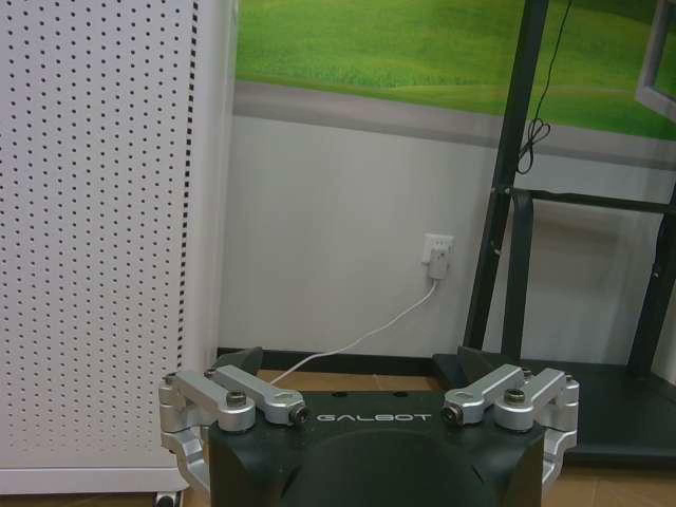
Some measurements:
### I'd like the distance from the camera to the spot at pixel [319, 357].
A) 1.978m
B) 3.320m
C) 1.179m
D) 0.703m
C) 1.179m

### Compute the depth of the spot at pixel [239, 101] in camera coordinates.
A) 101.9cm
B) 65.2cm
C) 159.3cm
A) 101.9cm

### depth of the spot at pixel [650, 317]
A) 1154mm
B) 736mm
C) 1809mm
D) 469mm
A) 1154mm

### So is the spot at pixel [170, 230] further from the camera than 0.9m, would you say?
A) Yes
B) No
B) No

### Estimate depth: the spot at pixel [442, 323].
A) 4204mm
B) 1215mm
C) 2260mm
B) 1215mm

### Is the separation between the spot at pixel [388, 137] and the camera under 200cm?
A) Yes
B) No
A) Yes

